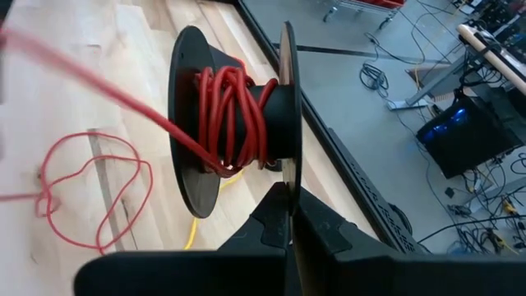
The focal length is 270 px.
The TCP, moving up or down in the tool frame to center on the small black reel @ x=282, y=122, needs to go 3 centimeters up.
